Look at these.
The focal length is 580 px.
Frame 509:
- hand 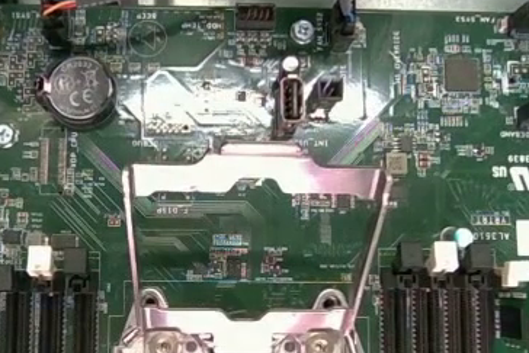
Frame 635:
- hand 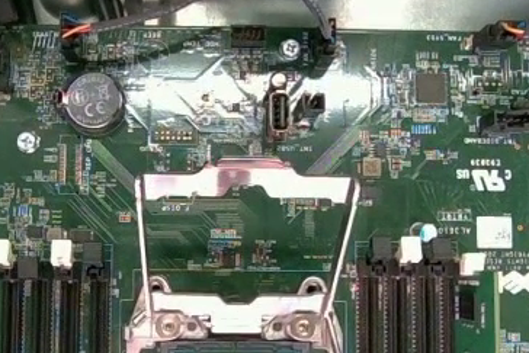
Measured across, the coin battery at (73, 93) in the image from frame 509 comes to 23 mm.
